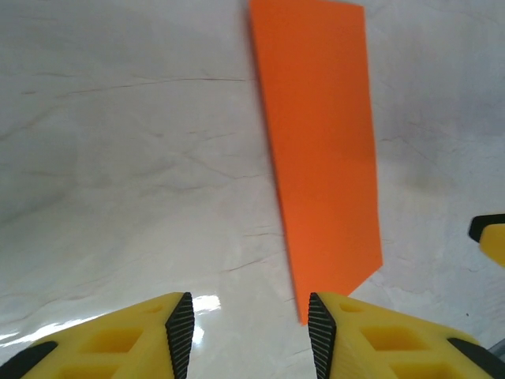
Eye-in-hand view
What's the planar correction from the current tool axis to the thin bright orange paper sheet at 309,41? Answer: right: 3.6 centimetres, up: 7.2 centimetres
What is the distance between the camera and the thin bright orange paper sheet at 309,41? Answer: roughly 18.3 centimetres
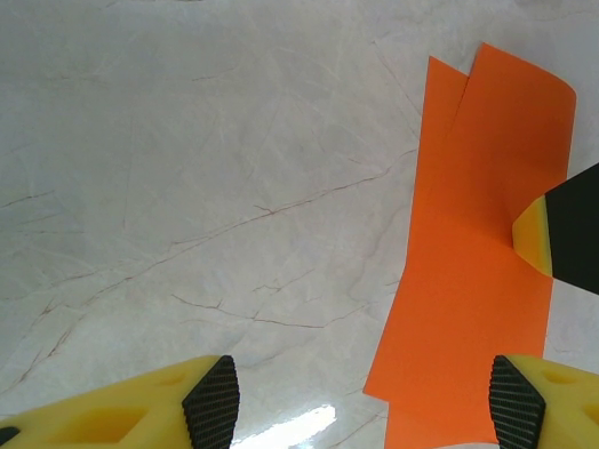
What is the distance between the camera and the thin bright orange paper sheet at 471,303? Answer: roughly 22.7 centimetres
